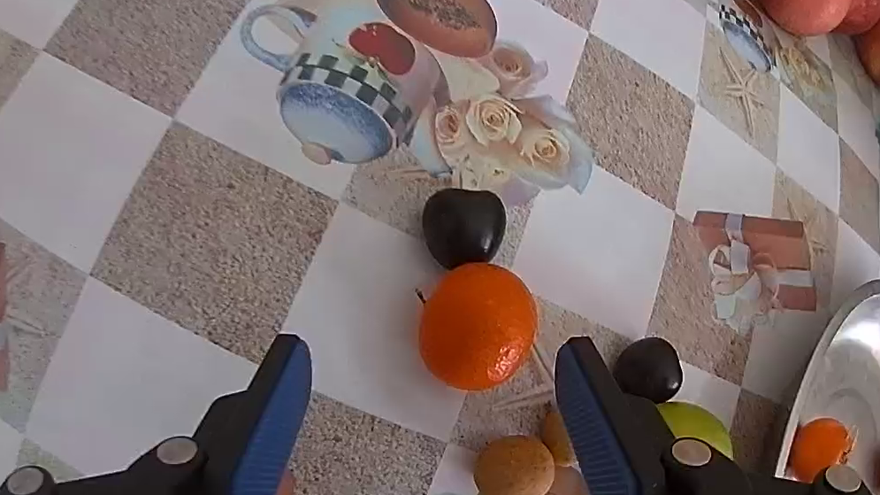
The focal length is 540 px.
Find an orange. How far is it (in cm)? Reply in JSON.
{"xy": [479, 315], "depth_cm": 15.2}
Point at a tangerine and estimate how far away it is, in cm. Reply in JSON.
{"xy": [823, 444], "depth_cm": 19.4}
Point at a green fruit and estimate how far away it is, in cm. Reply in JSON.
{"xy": [685, 420], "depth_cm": 16.7}
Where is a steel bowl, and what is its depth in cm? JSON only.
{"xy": [872, 372], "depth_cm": 24.8}
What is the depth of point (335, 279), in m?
0.177
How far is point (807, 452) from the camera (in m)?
0.198
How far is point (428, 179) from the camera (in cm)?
19.6
